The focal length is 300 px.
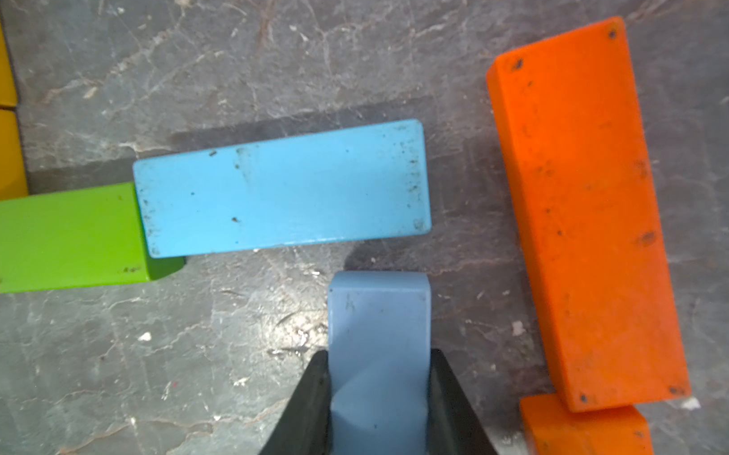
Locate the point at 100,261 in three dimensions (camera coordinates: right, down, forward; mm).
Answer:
(-84, 10, 102)

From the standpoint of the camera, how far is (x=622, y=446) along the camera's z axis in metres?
0.079

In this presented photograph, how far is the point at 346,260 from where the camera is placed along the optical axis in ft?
0.333

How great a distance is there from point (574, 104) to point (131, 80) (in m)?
0.138

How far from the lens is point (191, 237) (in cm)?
9.5

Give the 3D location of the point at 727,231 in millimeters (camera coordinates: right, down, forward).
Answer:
(101, 1, 78)

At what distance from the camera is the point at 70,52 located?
108mm

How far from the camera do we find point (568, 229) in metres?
0.073

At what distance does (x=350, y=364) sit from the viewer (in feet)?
0.288

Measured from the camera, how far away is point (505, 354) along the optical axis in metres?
0.096

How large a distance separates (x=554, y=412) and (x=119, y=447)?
0.533 feet

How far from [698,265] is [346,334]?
10.2cm

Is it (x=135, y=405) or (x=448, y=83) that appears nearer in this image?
(x=448, y=83)

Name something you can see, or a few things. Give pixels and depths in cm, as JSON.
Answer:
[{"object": "pale blue block", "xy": [379, 311], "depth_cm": 8.6}, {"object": "green block", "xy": [65, 237], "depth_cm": 10.3}]

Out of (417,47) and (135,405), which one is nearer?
(417,47)

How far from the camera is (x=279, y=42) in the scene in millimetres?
93

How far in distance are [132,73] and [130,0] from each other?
0.87 inches
